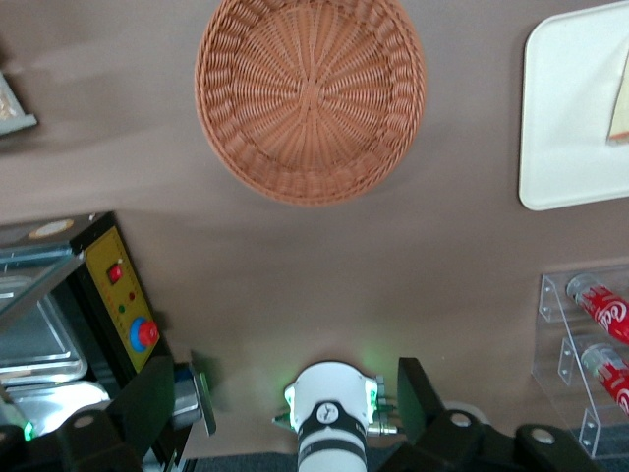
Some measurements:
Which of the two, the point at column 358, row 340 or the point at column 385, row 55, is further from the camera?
the point at column 358, row 340
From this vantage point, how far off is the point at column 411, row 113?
49.5 centimetres
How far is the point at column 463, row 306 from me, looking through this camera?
68.5 centimetres
